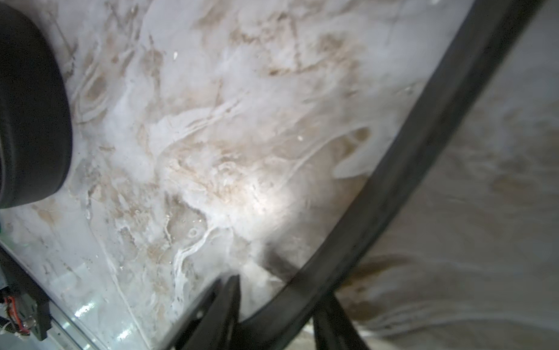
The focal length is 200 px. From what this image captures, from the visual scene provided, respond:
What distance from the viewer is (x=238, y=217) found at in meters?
0.11

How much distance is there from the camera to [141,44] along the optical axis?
10.9cm

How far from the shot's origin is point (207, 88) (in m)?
0.10

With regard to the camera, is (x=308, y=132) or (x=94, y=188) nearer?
(x=308, y=132)

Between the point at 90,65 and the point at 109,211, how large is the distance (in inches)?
3.78

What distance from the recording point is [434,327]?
0.271ft

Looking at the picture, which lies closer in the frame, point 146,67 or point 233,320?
point 233,320

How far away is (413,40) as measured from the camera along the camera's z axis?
0.07 meters

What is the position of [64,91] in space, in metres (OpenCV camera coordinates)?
(-0.156, -0.056, 0.143)

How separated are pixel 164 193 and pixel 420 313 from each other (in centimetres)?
14.2

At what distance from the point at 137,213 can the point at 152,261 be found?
34 mm

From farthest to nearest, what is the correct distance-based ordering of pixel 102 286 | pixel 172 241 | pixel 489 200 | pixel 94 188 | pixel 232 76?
pixel 102 286 → pixel 94 188 → pixel 172 241 → pixel 232 76 → pixel 489 200

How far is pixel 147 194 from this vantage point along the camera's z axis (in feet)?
0.43

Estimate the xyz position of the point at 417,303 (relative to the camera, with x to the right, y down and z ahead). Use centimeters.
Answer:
(5.5, 4.8, 8.3)

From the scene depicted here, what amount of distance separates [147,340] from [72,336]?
15.0cm

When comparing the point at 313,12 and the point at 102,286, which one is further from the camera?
the point at 102,286

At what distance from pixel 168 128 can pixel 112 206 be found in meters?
0.09

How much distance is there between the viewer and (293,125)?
0.09 meters

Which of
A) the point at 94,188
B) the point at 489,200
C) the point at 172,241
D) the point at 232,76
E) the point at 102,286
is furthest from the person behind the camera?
the point at 102,286

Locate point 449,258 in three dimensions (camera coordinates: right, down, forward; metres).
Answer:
(0.062, 0.028, 0.076)

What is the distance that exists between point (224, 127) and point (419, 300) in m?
0.11

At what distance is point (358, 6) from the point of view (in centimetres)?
7.0

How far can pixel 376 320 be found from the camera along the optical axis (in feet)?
0.30
